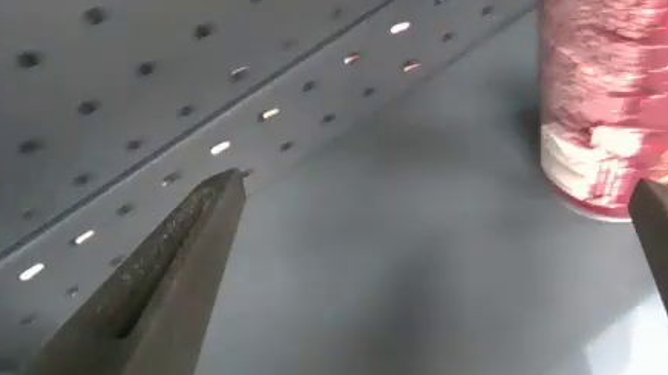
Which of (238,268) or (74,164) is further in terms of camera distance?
(238,268)

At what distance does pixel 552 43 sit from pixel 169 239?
0.114 m

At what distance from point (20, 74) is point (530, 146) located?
0.199 meters

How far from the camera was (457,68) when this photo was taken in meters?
0.261

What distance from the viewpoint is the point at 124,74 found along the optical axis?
0.190 meters

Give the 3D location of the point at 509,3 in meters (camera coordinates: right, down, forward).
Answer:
(0.090, -0.095, 0.255)

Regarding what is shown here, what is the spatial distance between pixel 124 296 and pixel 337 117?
0.176 metres

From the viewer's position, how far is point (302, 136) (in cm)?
25.0

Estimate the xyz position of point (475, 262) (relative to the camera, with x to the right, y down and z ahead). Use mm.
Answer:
(61, 32, 210)

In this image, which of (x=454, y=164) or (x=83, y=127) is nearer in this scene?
(x=83, y=127)

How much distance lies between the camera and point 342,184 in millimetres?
248

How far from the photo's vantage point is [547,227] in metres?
0.207

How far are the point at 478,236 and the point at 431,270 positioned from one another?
0.026m

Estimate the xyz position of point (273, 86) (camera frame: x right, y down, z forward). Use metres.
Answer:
(-0.025, -0.043, 0.222)

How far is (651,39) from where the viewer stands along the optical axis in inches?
4.39

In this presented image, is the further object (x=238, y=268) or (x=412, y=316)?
(x=238, y=268)

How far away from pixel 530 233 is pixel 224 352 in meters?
0.146

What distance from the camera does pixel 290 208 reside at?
0.250 m

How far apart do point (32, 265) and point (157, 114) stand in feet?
0.296

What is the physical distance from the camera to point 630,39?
114mm

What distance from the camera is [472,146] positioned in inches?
9.34
